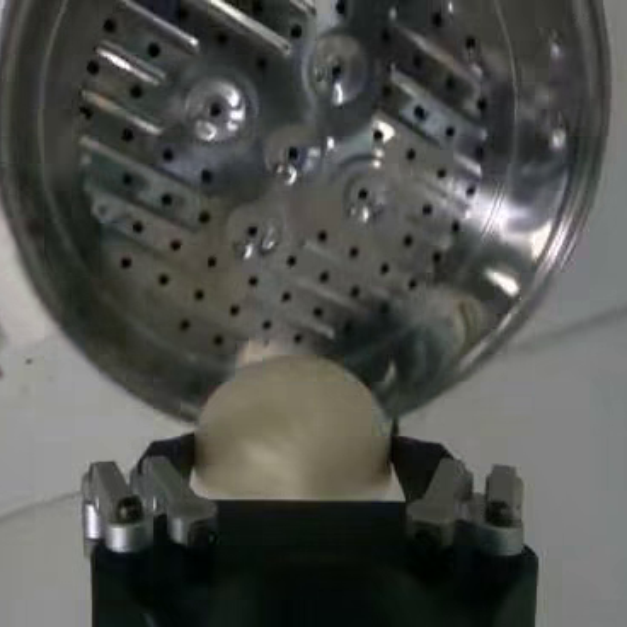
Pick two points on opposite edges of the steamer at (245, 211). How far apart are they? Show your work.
Actual size ≈ 29.4 cm
Opposite edges: (4, 211), (588, 211)
Size in the image = 588 - 4 = 584 px
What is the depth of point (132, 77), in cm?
30.1
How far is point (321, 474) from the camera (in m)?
0.214
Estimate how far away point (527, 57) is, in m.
0.316
